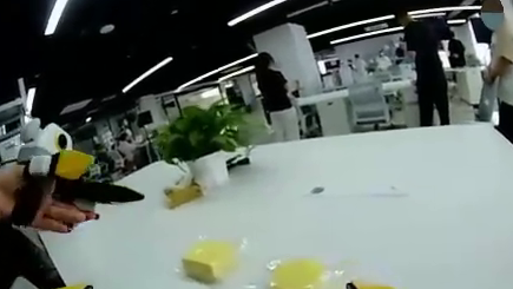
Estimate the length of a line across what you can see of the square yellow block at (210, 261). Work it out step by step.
Actual span ≈ 10.6 cm
Opposite edges: (182, 261), (236, 261)
Span in pixels = 236 − 182 = 54 px
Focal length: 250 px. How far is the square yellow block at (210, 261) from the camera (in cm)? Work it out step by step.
Distance = focal length × actual span ÷ span in pixels = 250 × 10.6 ÷ 54 = 49.1 cm
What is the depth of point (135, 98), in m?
6.00
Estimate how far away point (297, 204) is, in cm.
62.1
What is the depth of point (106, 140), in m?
5.86
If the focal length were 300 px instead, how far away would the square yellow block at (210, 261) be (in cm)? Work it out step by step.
Distance = focal length × actual span ÷ span in pixels = 300 × 10.6 ÷ 54 = 58.9 cm
